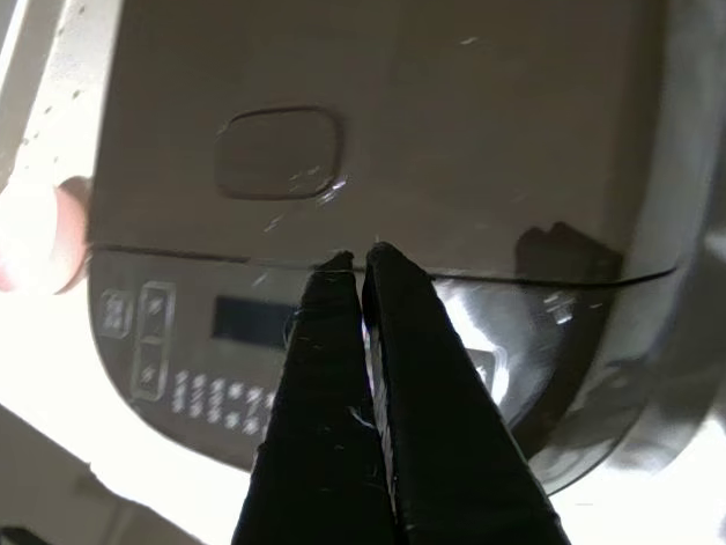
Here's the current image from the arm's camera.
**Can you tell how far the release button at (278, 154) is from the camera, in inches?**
Approximately 10.6 inches

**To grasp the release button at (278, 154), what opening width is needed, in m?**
Approximately 0.035 metres

